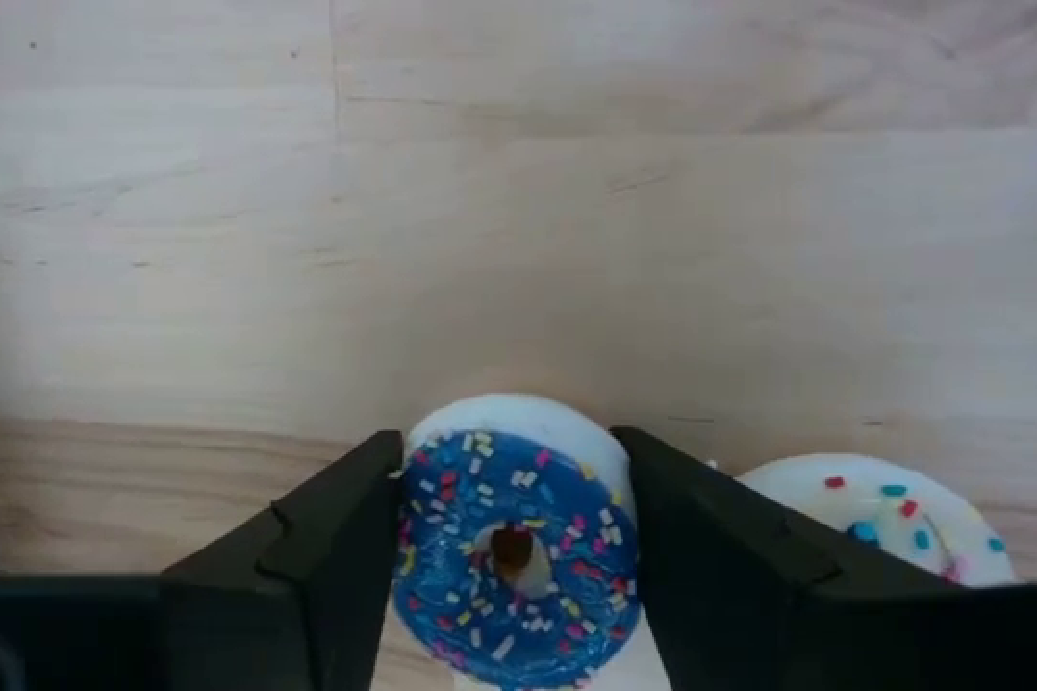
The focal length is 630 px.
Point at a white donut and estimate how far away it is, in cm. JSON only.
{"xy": [860, 493], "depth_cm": 8.3}
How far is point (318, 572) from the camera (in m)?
0.062
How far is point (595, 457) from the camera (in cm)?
8.8
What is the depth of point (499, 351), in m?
0.104
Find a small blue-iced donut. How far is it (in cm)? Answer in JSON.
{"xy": [514, 464], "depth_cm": 8.7}
